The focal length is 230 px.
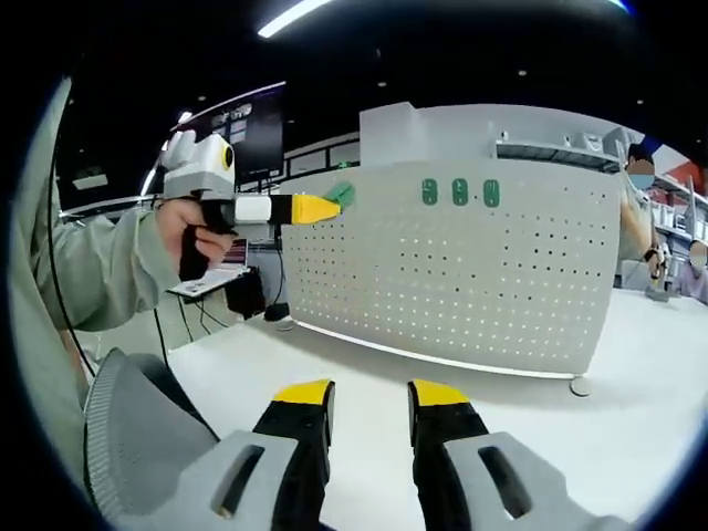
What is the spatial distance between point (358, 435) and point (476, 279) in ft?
0.967

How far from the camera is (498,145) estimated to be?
68.90 inches

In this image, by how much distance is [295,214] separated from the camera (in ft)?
0.630

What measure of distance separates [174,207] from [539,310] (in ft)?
1.634

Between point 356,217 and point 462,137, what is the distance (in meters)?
2.703

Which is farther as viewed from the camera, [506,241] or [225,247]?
[506,241]

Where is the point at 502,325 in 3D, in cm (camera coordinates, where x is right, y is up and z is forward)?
(22.9, -9.1, 34.5)

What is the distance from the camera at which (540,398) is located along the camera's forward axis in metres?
0.264

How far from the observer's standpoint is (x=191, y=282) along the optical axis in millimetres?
606

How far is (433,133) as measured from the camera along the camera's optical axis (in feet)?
8.154

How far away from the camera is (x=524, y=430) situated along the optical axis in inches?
8.42

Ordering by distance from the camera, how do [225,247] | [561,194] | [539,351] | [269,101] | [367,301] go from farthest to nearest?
[269,101]
[367,301]
[539,351]
[561,194]
[225,247]

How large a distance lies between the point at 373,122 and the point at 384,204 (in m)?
2.910

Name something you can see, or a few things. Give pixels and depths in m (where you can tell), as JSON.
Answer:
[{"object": "white table", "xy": [620, 409]}, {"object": "pegboard", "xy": [465, 277], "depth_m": 0.363}]

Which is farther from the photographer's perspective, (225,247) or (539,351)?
(539,351)

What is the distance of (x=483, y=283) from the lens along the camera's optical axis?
349 millimetres

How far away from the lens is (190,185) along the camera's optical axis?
152mm

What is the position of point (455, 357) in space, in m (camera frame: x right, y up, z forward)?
(0.164, -0.162, 0.400)
